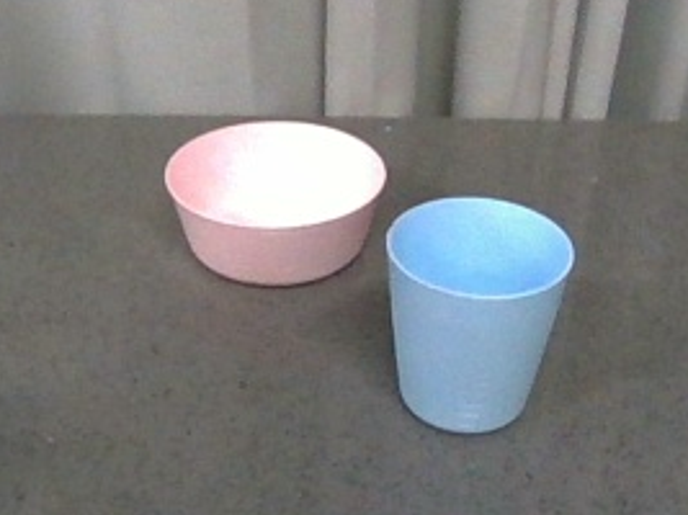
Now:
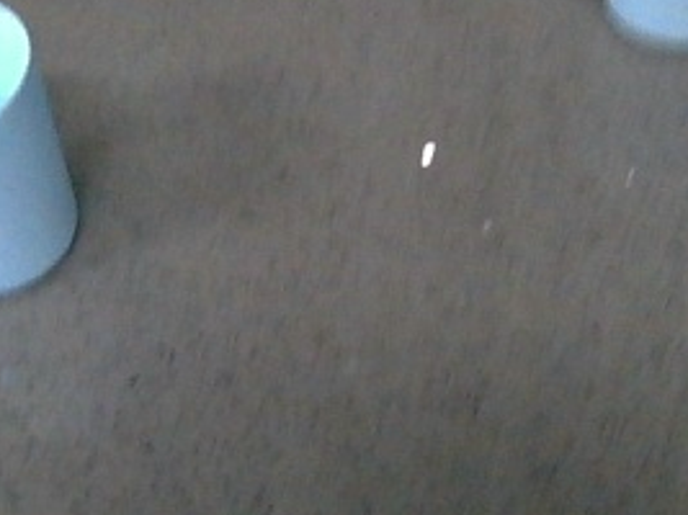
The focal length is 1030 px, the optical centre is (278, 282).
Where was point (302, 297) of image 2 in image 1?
out of view
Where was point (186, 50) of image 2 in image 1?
[19, 421]
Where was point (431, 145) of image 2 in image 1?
out of view
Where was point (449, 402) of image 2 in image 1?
out of view
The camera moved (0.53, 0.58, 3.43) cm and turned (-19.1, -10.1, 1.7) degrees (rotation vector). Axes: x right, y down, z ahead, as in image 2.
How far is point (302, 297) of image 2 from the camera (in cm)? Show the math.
In image 1: out of view, so can't triangulate
Depth ≈ 34.7 cm
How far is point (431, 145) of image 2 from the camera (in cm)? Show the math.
In image 1: out of view, so can't triangulate
Depth ≈ 37.6 cm
